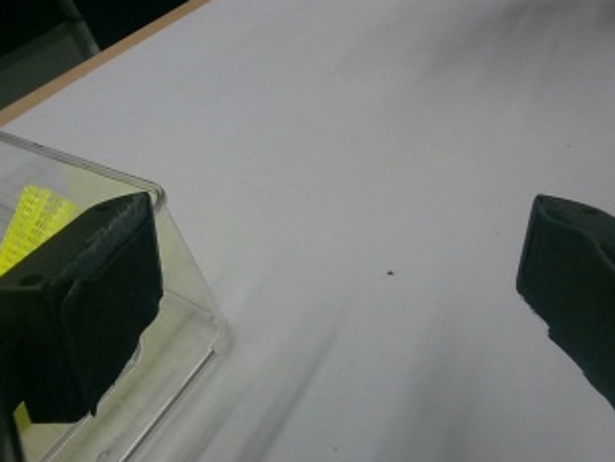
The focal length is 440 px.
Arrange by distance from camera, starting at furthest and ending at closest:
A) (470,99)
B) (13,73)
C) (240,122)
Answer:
1. (13,73)
2. (240,122)
3. (470,99)

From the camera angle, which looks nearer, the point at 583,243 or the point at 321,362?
the point at 583,243

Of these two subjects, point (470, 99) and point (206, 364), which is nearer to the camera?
point (206, 364)

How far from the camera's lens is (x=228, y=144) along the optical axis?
0.988ft

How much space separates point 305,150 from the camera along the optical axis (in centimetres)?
27.8

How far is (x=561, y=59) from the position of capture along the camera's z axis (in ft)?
0.98

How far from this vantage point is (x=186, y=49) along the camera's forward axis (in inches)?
17.71

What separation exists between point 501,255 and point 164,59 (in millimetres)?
386

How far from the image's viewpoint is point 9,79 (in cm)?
161.0

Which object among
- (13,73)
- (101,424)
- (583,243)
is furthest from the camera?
(13,73)

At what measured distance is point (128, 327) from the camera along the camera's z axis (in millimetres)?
85

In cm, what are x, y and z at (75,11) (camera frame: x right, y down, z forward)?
(-88.4, -83.8, 166.8)

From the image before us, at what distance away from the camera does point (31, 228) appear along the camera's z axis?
0.547 ft

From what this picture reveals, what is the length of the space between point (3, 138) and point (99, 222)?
0.15 m

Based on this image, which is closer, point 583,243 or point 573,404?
point 583,243

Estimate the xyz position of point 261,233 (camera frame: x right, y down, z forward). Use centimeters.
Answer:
(-2.4, 0.1, 23.1)

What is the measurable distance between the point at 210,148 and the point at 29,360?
0.816ft

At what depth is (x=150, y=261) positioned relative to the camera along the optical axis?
0.09 metres

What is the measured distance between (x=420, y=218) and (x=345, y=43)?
0.765 ft

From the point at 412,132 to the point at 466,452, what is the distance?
0.614ft

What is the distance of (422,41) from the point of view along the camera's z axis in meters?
0.36

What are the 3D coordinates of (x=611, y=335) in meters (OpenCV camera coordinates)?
(0.052, 0.018, 0.073)

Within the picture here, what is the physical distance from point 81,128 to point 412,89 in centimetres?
26.7
